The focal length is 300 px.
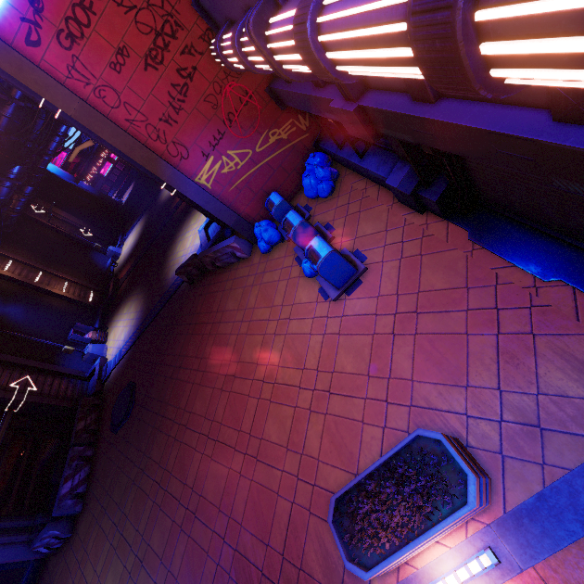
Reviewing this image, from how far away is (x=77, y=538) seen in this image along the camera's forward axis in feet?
36.8

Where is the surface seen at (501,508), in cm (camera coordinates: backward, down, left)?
(-398, 288, -280)

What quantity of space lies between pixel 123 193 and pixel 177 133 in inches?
1839

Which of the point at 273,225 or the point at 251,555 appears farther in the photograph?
the point at 273,225

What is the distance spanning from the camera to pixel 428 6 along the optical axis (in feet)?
5.20

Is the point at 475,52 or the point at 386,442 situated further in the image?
the point at 386,442

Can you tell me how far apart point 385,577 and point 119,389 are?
14023 mm

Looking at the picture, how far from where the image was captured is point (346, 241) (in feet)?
26.5

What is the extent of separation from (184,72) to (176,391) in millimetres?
9949

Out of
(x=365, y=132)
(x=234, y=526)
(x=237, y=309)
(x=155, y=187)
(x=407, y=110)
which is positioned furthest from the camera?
(x=155, y=187)

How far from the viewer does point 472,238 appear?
18.8ft

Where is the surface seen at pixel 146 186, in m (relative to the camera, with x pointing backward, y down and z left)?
(-33.64, -11.98, 16.53)

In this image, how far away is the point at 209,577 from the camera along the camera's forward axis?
6566 millimetres

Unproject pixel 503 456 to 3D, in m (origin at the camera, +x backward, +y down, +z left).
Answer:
(-4.17, 2.30, -2.96)

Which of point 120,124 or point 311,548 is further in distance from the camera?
point 120,124

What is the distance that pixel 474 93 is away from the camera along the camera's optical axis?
1802 mm

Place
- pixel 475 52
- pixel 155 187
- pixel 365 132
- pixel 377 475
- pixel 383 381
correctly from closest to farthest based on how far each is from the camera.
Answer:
pixel 475 52 → pixel 377 475 → pixel 365 132 → pixel 383 381 → pixel 155 187

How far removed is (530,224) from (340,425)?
16.4ft

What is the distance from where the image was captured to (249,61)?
17.4 ft

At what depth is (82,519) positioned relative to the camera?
11560 millimetres

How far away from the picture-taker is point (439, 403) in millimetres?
4975

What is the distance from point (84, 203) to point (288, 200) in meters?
33.7

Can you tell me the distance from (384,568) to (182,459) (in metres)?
6.94
